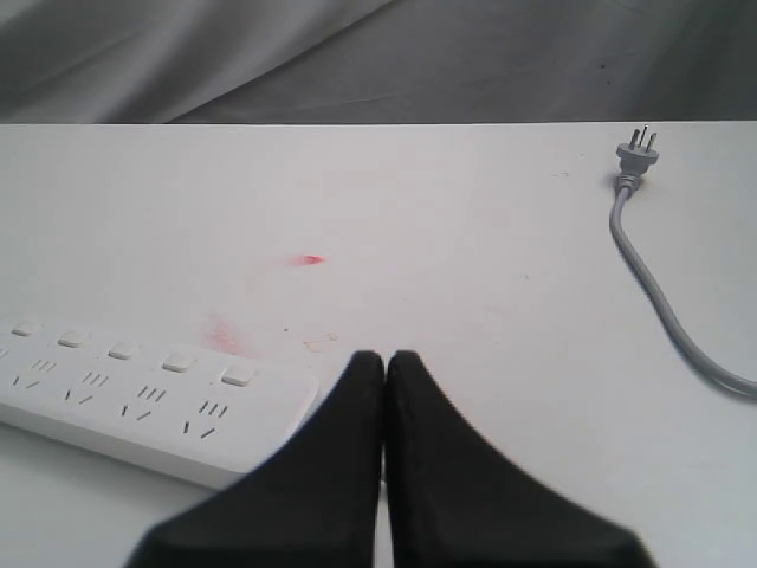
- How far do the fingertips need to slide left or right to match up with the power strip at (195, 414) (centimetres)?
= left: 9.7
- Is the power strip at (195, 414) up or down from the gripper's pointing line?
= down
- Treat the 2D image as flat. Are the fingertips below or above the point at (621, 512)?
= above
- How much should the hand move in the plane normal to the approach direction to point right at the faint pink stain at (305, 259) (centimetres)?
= left: 5.7; down: 9.4
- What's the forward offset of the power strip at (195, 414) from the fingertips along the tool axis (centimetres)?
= 16.5
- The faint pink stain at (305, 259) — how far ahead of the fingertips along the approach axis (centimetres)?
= 35.0
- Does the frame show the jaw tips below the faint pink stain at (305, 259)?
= yes
